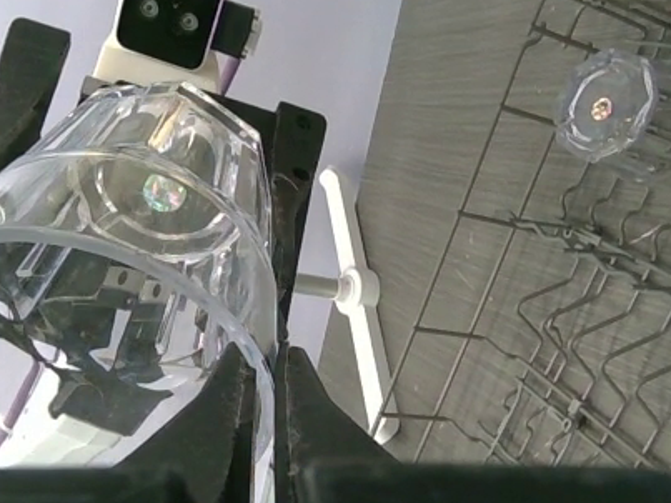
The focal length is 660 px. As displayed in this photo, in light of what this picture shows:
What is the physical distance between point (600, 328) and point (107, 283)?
425mm

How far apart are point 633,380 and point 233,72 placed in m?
0.343

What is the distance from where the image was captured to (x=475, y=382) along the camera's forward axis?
609mm

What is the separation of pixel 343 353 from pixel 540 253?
342 mm

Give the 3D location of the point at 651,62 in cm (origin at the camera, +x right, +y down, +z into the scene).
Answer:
(17.8, -10.6, 38.8)

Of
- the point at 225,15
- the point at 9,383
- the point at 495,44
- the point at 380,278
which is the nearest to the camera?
the point at 9,383

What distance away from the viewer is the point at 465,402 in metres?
0.617

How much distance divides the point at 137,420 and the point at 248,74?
2.377ft

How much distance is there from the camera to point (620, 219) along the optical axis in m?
0.498

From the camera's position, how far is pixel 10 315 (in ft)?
0.498

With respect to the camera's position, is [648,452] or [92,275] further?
[648,452]

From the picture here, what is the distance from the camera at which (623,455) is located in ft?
1.527

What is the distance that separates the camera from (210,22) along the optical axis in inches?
11.47

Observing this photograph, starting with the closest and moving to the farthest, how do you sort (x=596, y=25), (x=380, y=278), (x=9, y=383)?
(x=9, y=383), (x=596, y=25), (x=380, y=278)

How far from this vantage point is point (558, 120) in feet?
1.418

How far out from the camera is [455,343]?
0.644m

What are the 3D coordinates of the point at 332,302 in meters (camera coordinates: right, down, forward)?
(-0.006, 0.072, 0.927)

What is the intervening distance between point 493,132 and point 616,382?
0.251m

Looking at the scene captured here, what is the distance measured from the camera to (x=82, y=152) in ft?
0.463

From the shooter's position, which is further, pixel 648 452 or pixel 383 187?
pixel 383 187

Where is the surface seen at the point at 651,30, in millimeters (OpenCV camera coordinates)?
(228, -160, 499)

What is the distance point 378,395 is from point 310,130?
0.493 m

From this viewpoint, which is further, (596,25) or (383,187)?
(383,187)
